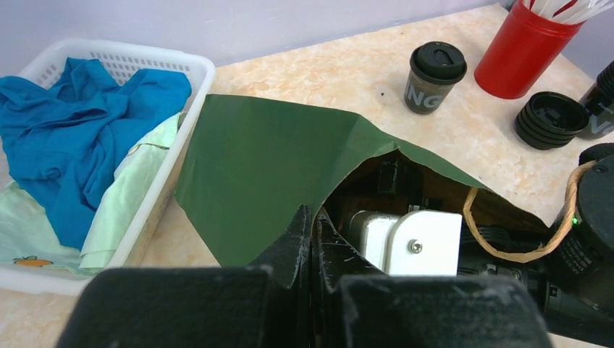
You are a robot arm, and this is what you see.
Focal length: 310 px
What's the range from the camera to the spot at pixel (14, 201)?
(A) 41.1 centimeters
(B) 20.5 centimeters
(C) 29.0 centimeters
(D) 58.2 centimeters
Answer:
(A) 41.1 centimeters
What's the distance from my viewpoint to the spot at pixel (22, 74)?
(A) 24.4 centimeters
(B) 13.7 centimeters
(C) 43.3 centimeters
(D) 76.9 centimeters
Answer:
(C) 43.3 centimeters
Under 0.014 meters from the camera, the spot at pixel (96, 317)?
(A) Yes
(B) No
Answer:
(B) No
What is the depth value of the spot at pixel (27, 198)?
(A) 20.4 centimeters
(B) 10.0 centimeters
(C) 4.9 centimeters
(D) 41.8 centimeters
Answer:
(D) 41.8 centimeters
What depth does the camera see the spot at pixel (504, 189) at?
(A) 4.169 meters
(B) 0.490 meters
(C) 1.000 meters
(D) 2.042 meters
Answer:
(B) 0.490 meters
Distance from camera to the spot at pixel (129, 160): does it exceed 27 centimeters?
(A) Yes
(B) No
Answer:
(A) Yes
